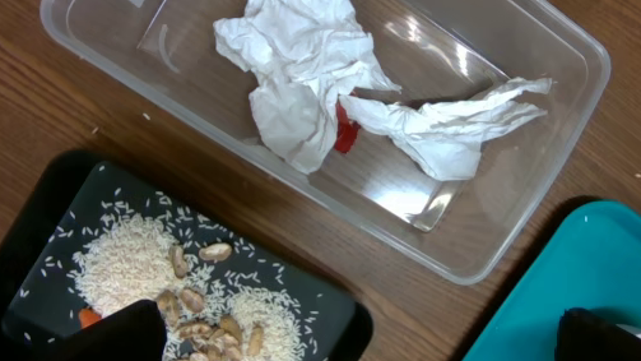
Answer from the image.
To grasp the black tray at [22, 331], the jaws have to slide left.
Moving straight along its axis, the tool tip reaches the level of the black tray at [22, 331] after seventeen centimetres.
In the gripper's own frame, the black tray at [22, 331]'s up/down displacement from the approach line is eighteen centimetres down.
